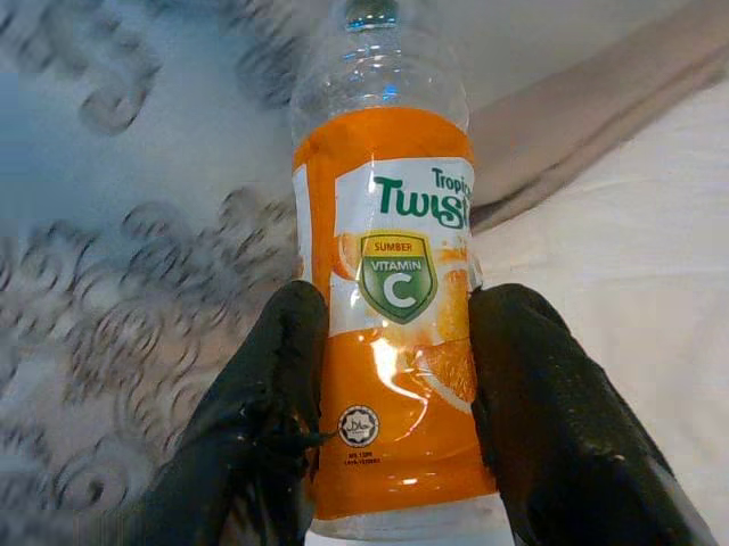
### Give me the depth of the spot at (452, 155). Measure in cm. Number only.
11.9

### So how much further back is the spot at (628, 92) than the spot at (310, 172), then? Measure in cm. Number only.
36.5

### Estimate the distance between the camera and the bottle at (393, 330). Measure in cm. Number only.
9.7

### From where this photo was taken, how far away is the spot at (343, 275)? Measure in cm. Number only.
10.6

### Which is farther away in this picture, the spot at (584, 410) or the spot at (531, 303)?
spot at (531, 303)

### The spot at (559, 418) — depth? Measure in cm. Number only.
6.2

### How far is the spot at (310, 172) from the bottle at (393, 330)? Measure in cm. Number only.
5.0

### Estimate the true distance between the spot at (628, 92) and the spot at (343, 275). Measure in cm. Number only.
51.2

